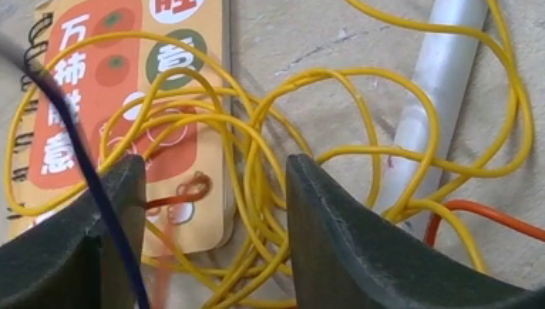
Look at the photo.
Question: I'd like the distance from the camera to point (541, 269). Report lengths in cm. Digits only.
Answer: 13.9

Question: In this image, is point (162, 205) over 40 cm away from the camera?
Answer: no

Question: Depth comparison between point (330, 235) and point (518, 238): which is farther?
Answer: point (518, 238)

Question: Measure point (518, 238) to point (330, 235), straight line. Report lengths in cm. Digits only.
Answer: 6.6

Question: Now find how far point (30, 204) is from point (162, 205). Report lengths in cm. Digits only.
Answer: 5.1

Question: How far is point (355, 17) away from point (470, 32)? Report lengths in cm. Digits only.
Answer: 3.5

Question: Point (355, 17) is how far from the camera? Report lengths in cm. Digits only.
Answer: 18.1

